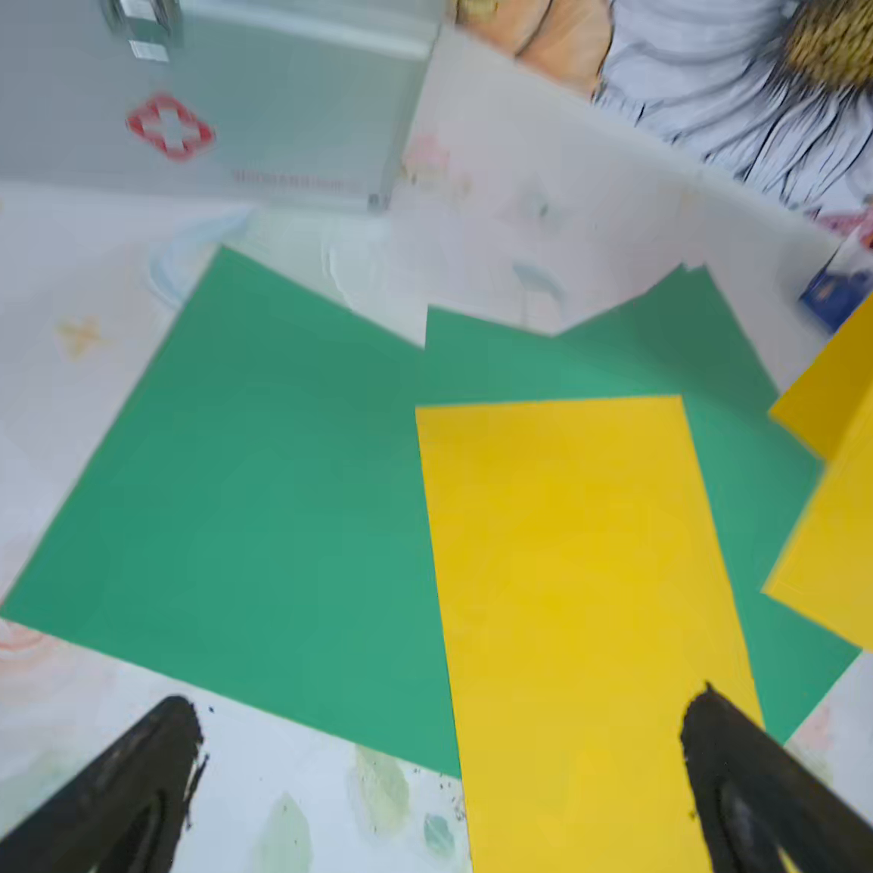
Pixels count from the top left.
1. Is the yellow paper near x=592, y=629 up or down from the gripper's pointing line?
down
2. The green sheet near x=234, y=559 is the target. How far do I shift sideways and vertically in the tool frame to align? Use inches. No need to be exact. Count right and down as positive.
[-4, 3]
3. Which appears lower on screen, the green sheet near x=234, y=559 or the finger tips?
The finger tips
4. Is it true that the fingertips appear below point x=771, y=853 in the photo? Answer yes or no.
No
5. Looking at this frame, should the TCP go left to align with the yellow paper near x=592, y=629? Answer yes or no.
No
